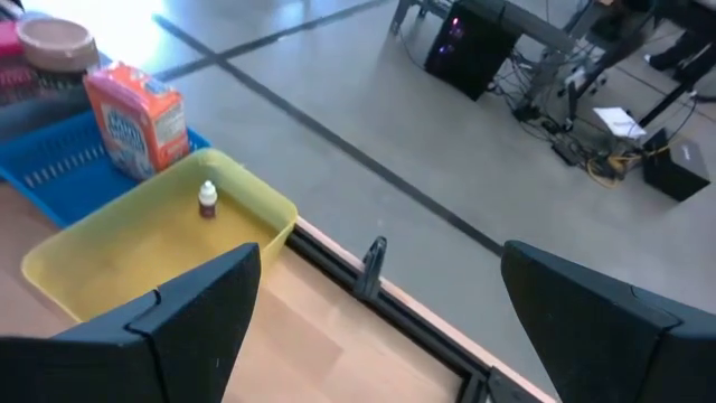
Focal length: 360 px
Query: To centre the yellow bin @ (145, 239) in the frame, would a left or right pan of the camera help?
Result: left
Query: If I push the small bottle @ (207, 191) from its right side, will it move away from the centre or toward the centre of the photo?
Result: away from the centre
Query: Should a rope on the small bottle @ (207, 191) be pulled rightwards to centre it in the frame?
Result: yes
